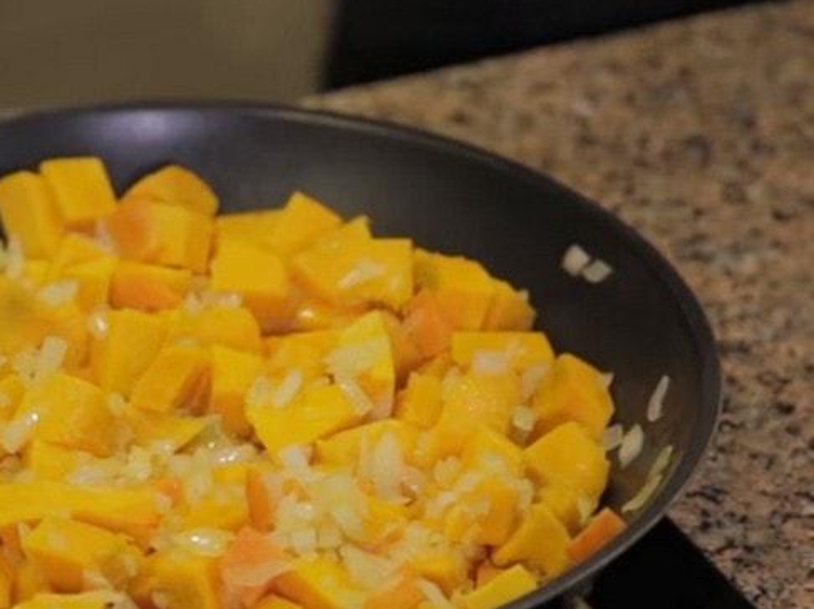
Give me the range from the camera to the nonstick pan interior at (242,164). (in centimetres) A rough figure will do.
Roughly 85 cm.

